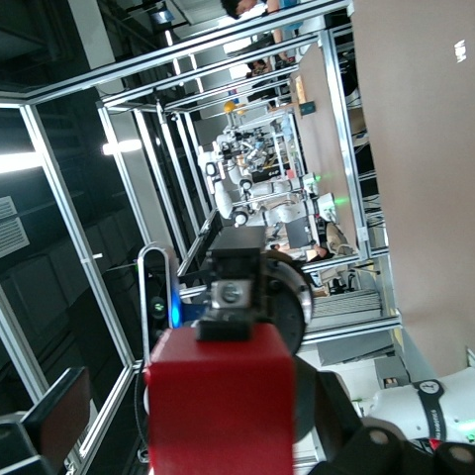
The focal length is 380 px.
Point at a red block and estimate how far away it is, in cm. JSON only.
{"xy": [220, 395], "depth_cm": 11.4}
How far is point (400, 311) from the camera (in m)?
1.541
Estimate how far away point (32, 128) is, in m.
1.432
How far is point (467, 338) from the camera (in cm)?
90.2
